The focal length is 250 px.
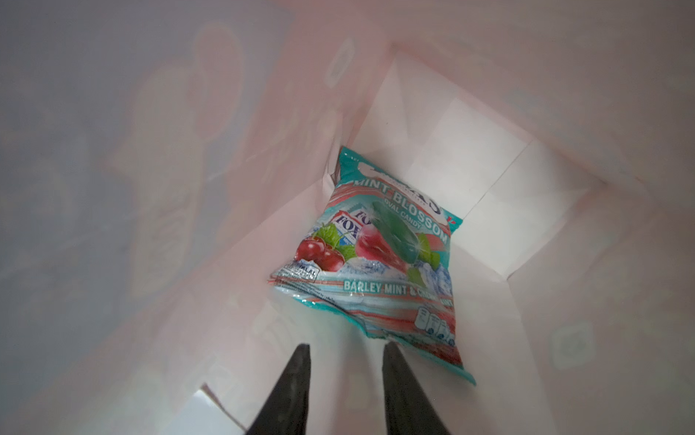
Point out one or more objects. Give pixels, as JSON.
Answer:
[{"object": "teal mint packet", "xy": [377, 244]}, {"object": "paper bag", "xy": [493, 156]}]

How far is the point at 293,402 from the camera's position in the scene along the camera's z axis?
0.220ft

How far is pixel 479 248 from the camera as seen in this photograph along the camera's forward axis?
28.3cm

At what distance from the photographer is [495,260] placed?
0.29 m

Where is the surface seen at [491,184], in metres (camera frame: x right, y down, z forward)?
(0.171, -0.037, 0.293)

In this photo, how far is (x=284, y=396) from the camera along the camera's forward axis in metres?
0.07

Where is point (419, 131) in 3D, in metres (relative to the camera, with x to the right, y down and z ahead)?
(0.082, -0.091, 0.279)

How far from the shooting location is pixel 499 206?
11.62 inches

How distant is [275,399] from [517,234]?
0.32 m

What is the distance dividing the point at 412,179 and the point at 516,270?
0.528ft

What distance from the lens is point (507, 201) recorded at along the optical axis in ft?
0.98

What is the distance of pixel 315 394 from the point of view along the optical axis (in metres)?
0.19

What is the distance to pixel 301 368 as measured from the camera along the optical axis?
7.9 cm
